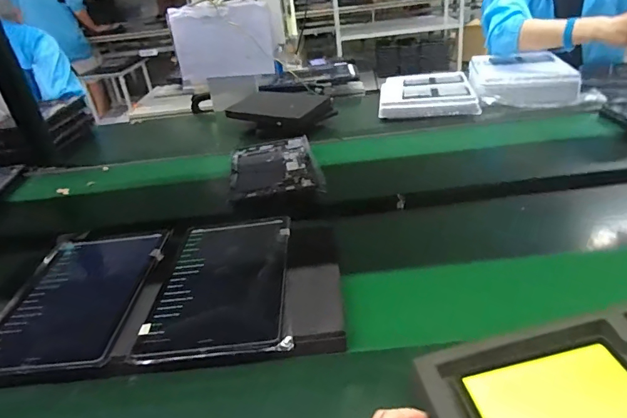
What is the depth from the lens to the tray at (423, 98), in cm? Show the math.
Edges: (379, 99), (476, 93)
True size across the line of sight ≈ 27.8 cm
Size in the image = √((476 - 379)² + (99 - 93)²) = 97 px
Focal length ≈ 430 px
Distance = focal length × true size / size in the image = 430 × 27.8 / 97 = 123.2 cm
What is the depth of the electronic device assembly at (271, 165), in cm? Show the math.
Edges: (229, 184), (323, 176)
True size across the line of sight ≈ 19.7 cm
Size in the image = √((323 - 229)² + (184 - 176)²) = 94 px
Distance = focal length × true size / size in the image = 430 × 19.7 / 94 = 90.1 cm
